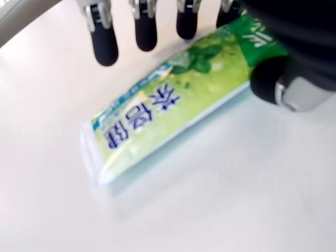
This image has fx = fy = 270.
**Question:** is the spot at pixel (173, 108) further away than 20 centimetres from cam
**Answer:** No.

**Question:** How far into the scene is the spot at pixel (166, 130), counting from the camera? Round it.
**Answer:** 12 centimetres.

**Question:** From the camera, how far is the toothpaste located at (164, 119)? Round it.
**Answer:** 12 centimetres.

